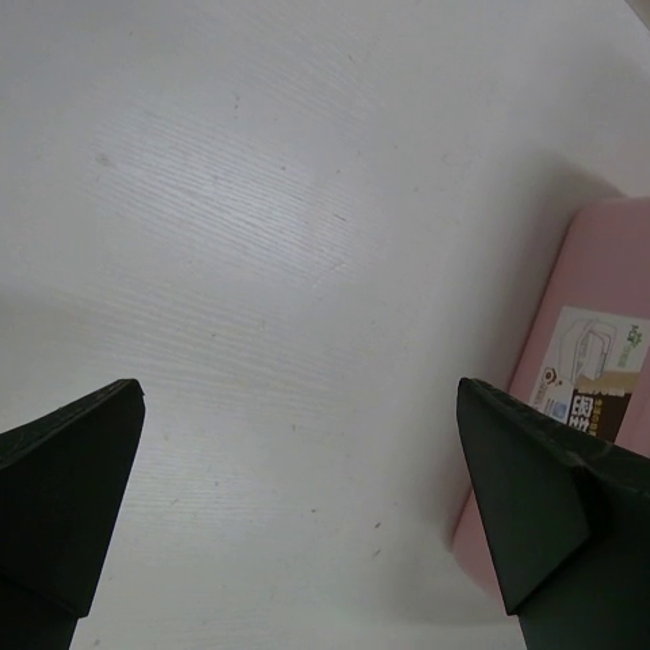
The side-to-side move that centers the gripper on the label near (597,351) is 8.8 inches to the right.
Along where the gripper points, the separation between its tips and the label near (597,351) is 6.4 inches.
